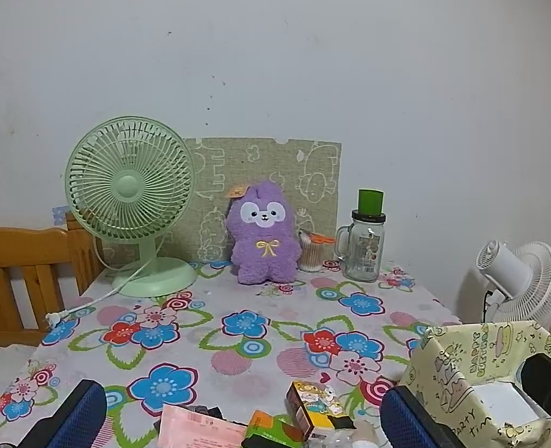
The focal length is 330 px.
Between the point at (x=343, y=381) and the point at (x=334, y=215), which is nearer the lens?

point at (x=343, y=381)

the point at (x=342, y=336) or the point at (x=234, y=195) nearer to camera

point at (x=342, y=336)

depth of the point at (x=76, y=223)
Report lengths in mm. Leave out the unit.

647

